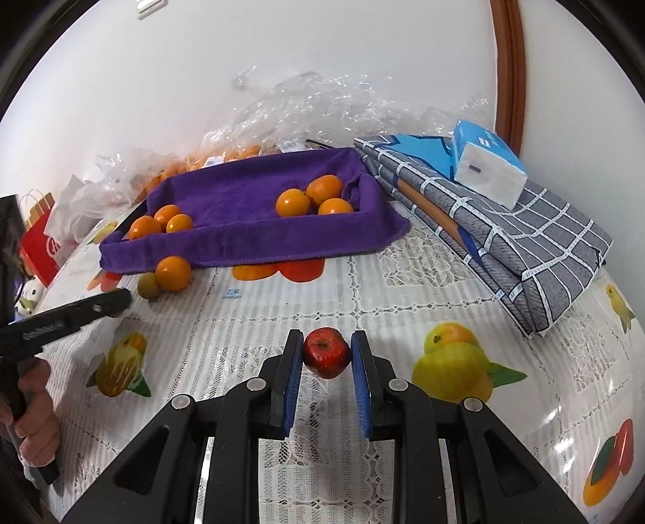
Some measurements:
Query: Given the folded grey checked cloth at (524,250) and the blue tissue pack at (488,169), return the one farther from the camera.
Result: The blue tissue pack.
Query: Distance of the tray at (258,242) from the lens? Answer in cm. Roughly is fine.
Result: 20 cm.
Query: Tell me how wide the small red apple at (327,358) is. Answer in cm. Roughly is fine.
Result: 2 cm.
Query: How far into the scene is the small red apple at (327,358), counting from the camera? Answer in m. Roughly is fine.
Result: 0.10 m.
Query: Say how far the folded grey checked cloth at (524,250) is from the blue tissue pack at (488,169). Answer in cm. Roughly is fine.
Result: 12 cm.
